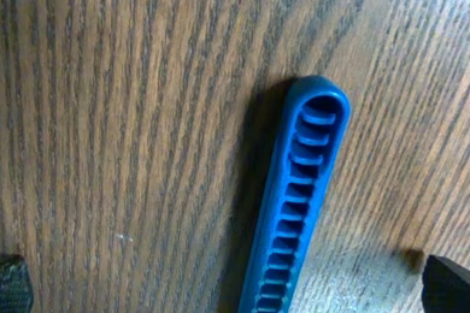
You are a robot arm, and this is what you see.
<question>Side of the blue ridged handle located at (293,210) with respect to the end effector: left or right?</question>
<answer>right</answer>
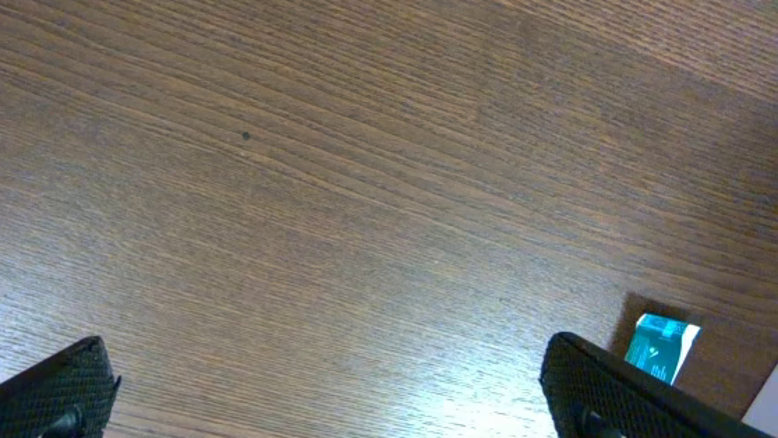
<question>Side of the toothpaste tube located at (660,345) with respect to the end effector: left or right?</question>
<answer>right</answer>
